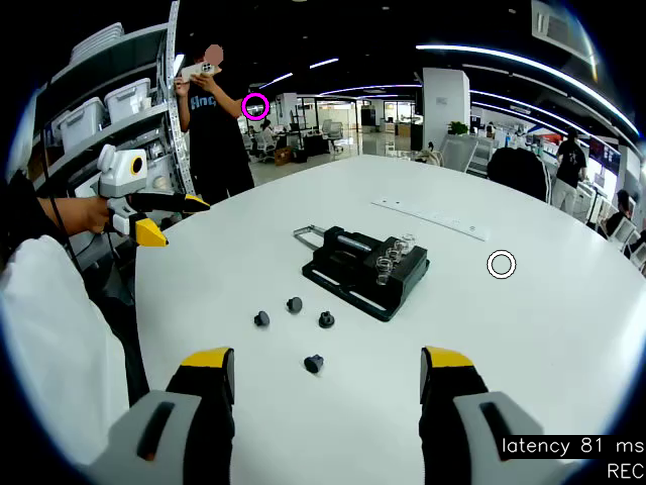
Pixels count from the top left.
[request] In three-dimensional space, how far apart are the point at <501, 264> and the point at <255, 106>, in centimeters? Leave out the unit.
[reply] 662.8
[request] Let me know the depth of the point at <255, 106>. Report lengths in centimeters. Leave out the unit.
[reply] 490.1
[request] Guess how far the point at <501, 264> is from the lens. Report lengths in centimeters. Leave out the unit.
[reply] 28.7
